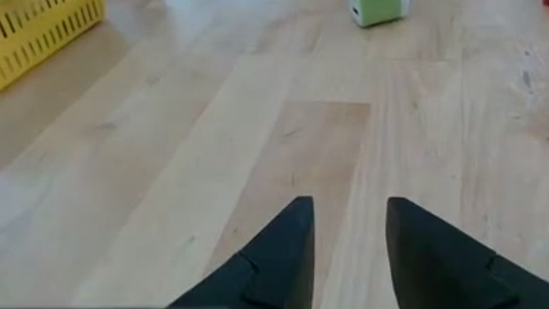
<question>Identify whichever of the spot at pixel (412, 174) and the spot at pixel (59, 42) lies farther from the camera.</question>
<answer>the spot at pixel (59, 42)</answer>
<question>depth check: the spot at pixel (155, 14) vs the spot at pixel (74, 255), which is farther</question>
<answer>the spot at pixel (155, 14)</answer>
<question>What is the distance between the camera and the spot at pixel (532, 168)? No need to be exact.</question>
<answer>18 centimetres</answer>
